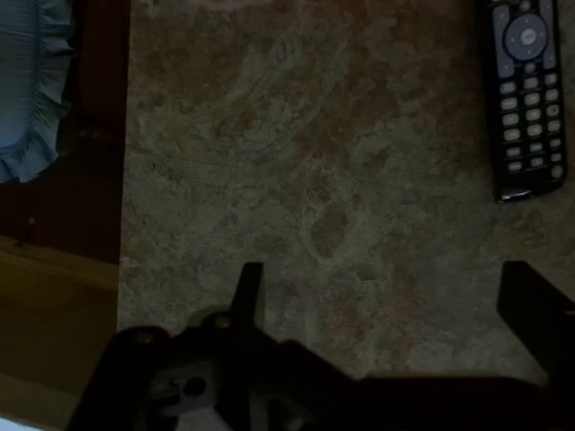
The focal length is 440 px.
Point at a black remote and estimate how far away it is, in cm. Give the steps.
Position in the image: (528, 108)
Edges: (486, 101), (562, 96)
Span in the image = sqrt((562 - 486)^2 + (101 - 96)^2) = 76 px
Real span ≈ 4.6 cm
Distance = focal length * real span / span in the image = 440 * 4.6 / 76 = 26.6 cm
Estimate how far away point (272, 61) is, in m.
0.32
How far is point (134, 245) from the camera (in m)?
0.39
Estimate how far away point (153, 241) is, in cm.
38.0
